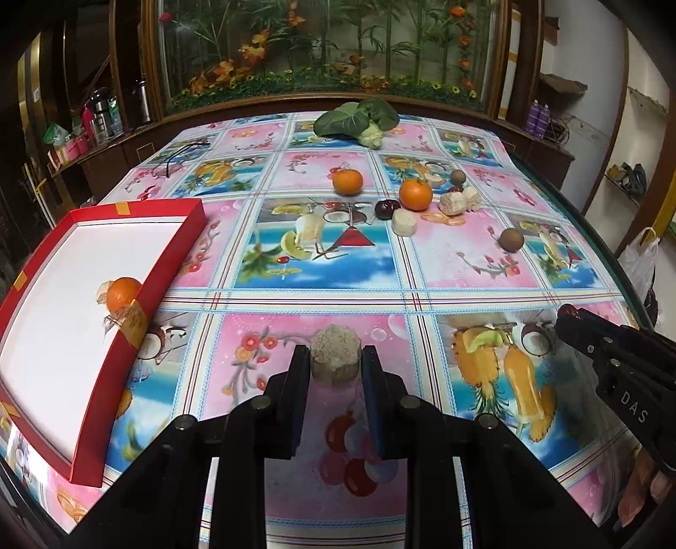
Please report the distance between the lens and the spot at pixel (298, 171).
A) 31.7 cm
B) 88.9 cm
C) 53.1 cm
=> A
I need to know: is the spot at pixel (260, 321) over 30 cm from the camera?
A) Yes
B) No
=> B
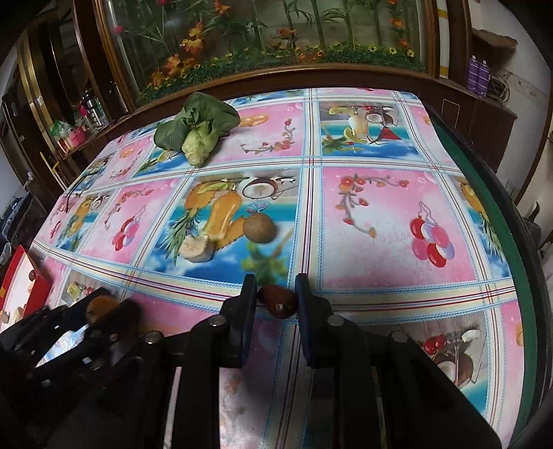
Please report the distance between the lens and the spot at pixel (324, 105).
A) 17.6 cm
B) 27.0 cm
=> B
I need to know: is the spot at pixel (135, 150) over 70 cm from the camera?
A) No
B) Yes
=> A
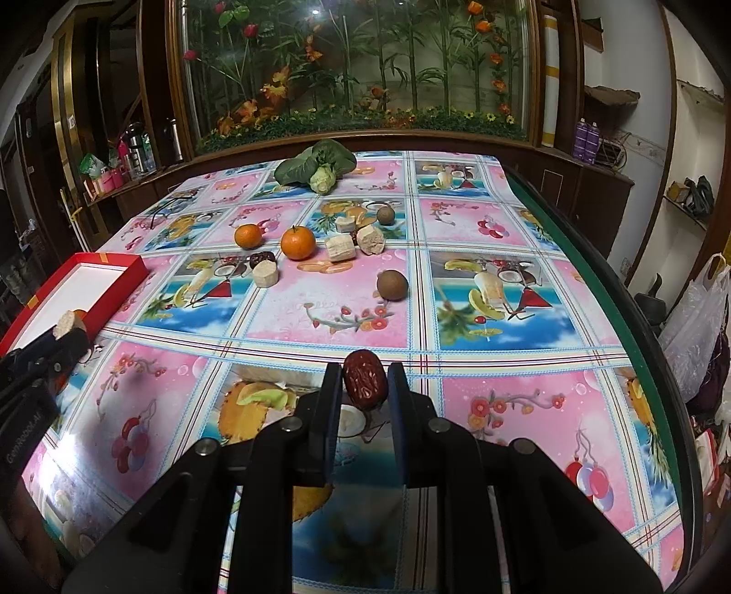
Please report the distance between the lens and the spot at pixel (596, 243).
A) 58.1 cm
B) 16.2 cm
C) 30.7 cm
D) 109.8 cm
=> D
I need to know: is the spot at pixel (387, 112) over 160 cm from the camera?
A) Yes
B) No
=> B
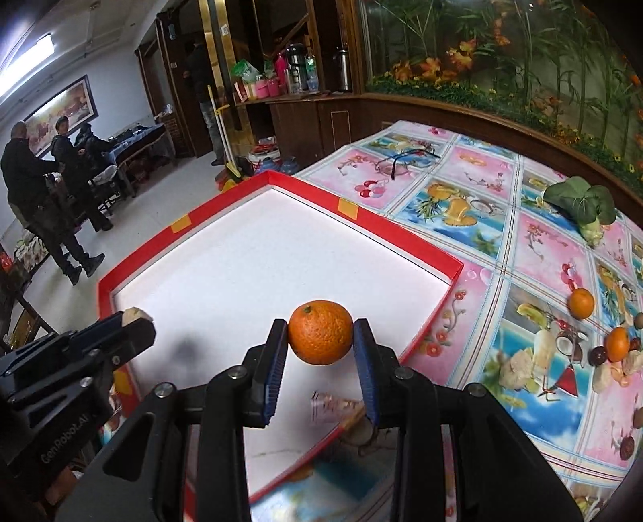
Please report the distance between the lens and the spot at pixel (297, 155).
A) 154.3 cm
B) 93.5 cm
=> A
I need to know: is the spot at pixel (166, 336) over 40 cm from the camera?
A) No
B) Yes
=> A
